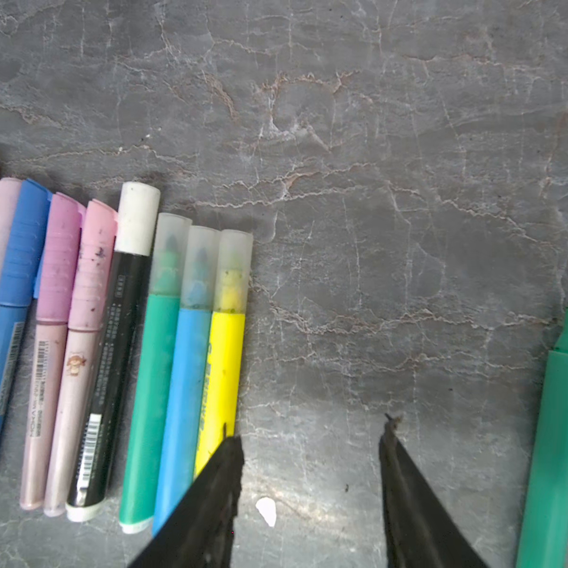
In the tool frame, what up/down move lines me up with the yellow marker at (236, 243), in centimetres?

up: 3.2

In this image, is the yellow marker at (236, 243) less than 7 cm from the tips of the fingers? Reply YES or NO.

NO

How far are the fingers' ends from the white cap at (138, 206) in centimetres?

12.4

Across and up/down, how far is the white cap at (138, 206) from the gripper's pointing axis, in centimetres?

left: 7.6, up: 4.6

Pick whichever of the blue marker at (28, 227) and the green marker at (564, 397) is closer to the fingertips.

green marker

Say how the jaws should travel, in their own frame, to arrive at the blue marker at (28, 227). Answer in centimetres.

left: 13.3, up: 3.6, forward: 8.7

